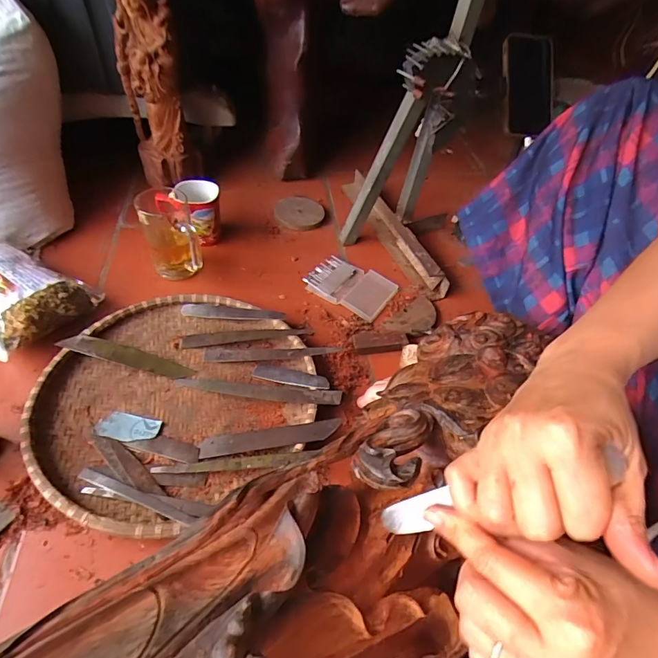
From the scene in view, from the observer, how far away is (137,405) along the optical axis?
1.767 feet

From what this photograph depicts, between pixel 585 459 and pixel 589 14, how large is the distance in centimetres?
83.2

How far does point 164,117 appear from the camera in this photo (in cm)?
79.1

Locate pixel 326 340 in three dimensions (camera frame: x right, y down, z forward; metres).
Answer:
(-0.003, 0.018, 0.634)

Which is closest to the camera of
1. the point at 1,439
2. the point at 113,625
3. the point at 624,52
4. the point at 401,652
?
the point at 113,625

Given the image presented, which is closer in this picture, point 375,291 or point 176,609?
point 176,609

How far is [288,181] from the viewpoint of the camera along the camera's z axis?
920mm

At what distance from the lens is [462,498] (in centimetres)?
22.7

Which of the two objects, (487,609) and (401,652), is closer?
(487,609)

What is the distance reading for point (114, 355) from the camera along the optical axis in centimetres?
56.5

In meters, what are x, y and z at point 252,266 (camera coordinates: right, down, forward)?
(-0.135, -0.111, 0.742)

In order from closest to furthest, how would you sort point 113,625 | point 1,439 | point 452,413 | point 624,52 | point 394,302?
point 113,625
point 452,413
point 1,439
point 394,302
point 624,52

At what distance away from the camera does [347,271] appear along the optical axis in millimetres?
742

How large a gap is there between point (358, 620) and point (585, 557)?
118 millimetres

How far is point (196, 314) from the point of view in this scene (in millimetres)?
642

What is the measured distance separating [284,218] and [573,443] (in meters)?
0.717

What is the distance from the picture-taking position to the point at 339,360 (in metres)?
0.616

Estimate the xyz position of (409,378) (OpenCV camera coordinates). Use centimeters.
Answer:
(7.0, 4.3, 36.4)

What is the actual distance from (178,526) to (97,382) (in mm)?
239

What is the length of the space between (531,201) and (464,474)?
0.365 m

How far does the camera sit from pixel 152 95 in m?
0.765

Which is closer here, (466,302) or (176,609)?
(176,609)

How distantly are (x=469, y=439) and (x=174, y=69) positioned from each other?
825mm
